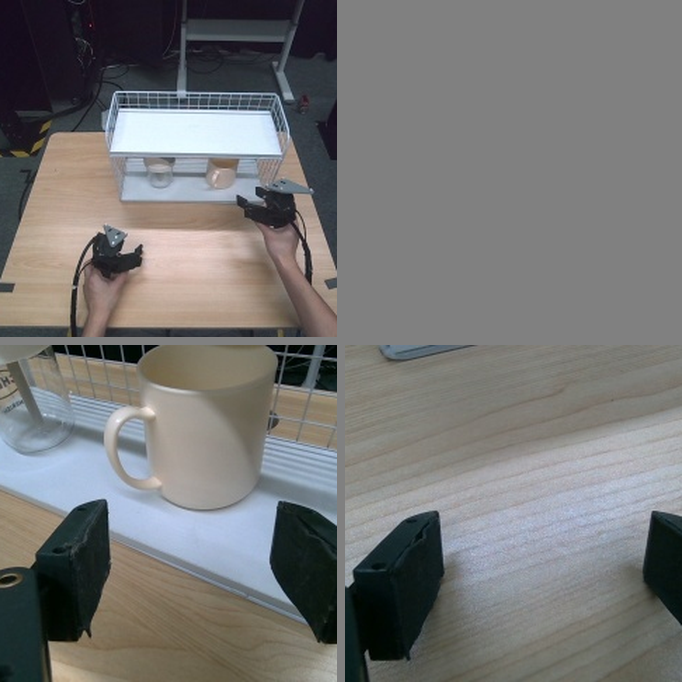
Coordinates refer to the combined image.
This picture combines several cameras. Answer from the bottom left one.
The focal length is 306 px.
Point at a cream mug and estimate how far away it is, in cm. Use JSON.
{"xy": [207, 425], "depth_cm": 16.9}
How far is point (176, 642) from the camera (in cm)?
17.8
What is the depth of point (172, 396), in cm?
16.1
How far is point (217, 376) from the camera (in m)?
0.210
